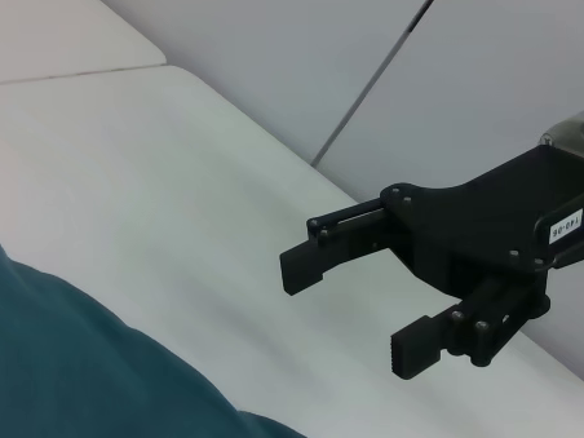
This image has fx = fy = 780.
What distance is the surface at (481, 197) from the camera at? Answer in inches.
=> 13.9 inches
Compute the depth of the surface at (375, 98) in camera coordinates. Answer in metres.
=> 0.790 metres
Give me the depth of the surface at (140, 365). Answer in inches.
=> 15.7 inches
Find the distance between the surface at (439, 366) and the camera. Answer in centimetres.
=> 61.6 centimetres
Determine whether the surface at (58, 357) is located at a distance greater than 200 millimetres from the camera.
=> yes
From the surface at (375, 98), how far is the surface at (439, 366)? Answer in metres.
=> 0.294 metres
